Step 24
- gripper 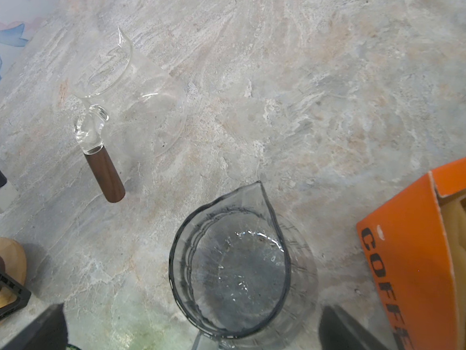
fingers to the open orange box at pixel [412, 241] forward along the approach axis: 51 mm
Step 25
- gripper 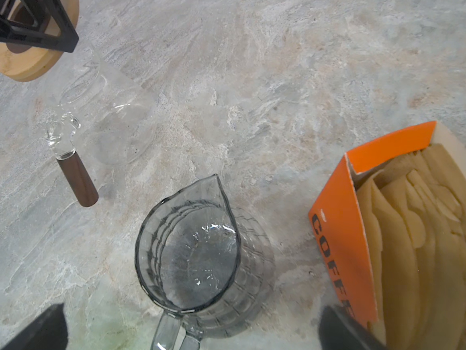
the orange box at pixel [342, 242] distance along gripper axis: 76 mm
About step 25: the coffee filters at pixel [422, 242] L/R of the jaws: right
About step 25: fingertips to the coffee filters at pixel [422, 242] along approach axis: 50 mm
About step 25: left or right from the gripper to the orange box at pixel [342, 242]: right
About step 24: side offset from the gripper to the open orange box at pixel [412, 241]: 120 mm right
